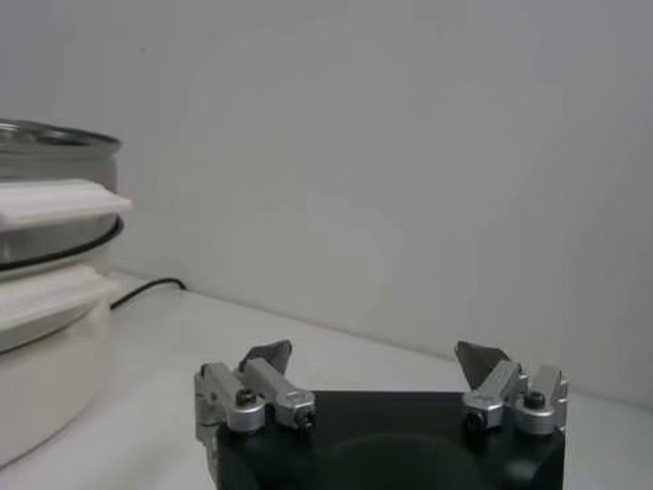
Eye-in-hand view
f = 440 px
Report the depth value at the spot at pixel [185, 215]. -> about 63.5 cm
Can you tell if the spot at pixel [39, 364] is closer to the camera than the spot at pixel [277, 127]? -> yes
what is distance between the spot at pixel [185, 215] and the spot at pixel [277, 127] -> about 19.0 cm
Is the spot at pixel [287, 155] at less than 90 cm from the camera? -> yes
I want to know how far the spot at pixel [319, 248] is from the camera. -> about 56.9 cm
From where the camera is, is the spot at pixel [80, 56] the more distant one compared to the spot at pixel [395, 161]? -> yes
